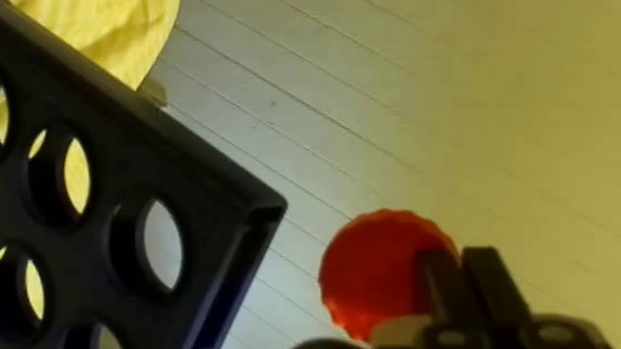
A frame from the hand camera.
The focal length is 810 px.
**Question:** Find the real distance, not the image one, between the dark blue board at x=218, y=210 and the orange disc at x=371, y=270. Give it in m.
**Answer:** 0.04 m

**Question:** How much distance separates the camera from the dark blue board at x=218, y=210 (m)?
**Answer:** 0.17 m

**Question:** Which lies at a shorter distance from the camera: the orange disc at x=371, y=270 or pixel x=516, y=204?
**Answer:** the orange disc at x=371, y=270

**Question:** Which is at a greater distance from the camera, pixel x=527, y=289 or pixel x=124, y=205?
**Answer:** pixel x=527, y=289

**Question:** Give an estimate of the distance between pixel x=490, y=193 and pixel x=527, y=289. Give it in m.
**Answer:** 0.19 m

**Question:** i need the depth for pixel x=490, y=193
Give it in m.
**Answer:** 1.51 m

